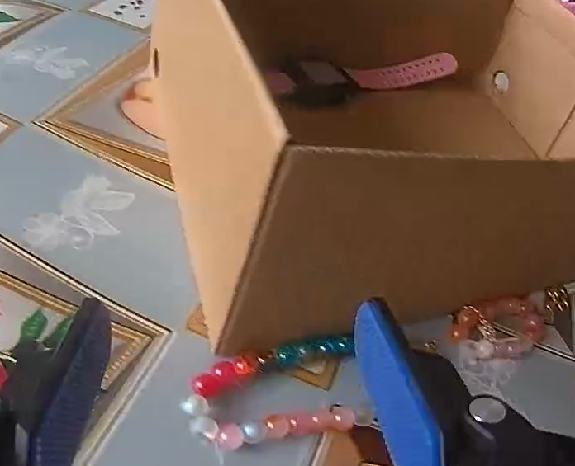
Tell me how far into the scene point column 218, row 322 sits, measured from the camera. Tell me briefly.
The depth is 19.1 cm.
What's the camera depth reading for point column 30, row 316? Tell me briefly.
19.0 cm or so.
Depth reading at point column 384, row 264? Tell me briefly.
Its depth is about 18.1 cm.
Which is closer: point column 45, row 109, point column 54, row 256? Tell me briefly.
Point column 54, row 256, by the look of it.
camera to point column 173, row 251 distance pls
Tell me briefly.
Roughly 23.4 cm.
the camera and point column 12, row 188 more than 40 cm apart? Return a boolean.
False
